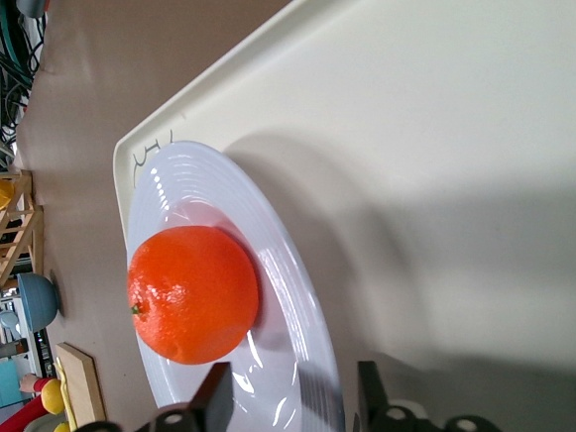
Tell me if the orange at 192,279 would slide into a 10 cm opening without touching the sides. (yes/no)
yes
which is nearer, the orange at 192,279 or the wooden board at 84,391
the orange
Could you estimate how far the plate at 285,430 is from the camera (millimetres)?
215 mm
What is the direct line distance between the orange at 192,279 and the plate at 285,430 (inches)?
4.0 in
